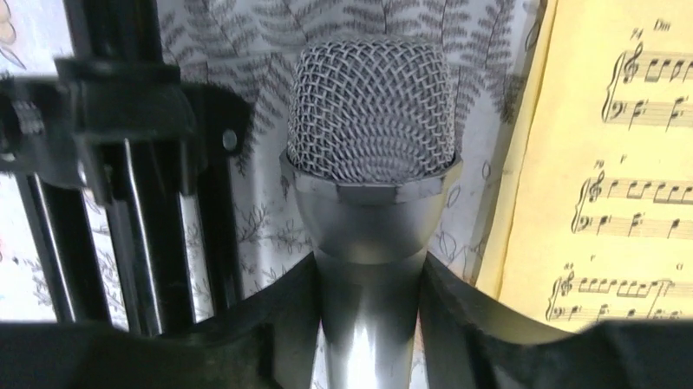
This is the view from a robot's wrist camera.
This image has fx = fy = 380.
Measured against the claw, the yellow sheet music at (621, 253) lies right.
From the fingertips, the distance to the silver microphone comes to 6.8 cm.
